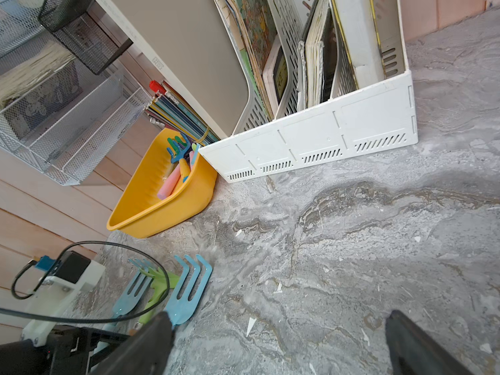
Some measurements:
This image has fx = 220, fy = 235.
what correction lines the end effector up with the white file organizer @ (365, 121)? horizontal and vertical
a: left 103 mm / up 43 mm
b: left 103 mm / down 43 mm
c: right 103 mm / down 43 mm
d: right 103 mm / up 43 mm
d: right 103 mm / up 43 mm
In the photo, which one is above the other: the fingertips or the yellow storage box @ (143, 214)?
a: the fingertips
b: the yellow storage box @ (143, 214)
b: the yellow storage box @ (143, 214)
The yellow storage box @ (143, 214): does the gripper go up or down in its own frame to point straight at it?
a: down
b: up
a: down
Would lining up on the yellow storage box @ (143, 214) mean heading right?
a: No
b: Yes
a: No
